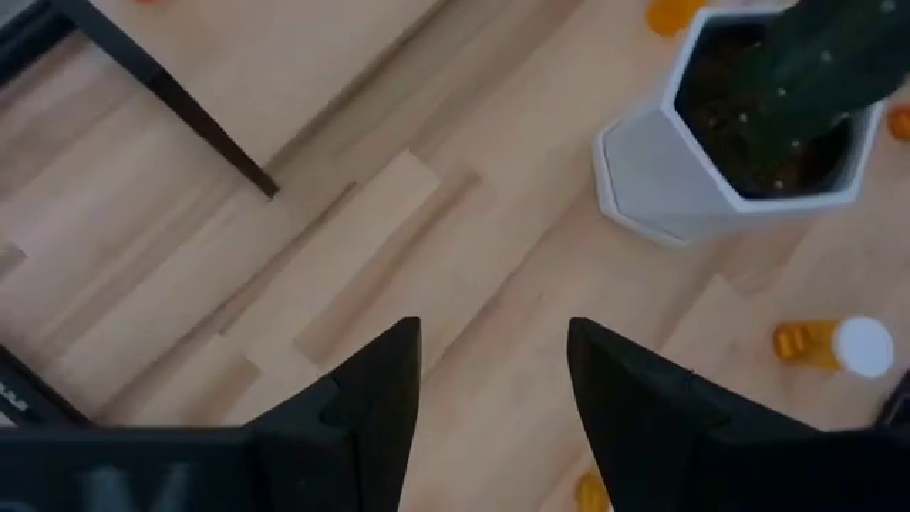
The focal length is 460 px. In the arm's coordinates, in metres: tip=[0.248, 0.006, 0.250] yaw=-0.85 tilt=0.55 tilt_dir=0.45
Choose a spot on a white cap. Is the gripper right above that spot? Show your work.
White cap: at (863, 343)
Going straight down, the gripper lands at: (419, 342)
Error right in the picture ≈ 0.328 m
Error up in the picture ≈ -0.003 m
Picture right, in the arm's axes = (cos(yaw), sin(yaw)) = (cos(-0.85), sin(-0.85)) = (0.660, -0.751)
Picture up, in the arm's axes = (-sin(yaw), cos(yaw)) = (0.751, 0.660)
Move = error right × picture right + error up × picture up = 0.328 × (0.660, -0.751) + (-0.003) × (0.751, 0.660) = (0.214, -0.248) m
New position = tip + move = (0.248, 0.006) + (0.214, -0.248) = (0.462, -0.242) m
Length of the move = √(0.214² + (-0.248)²) = 0.328 m
Lined up (within 0.02 m)? 0.328 ≥ 0.02, so no
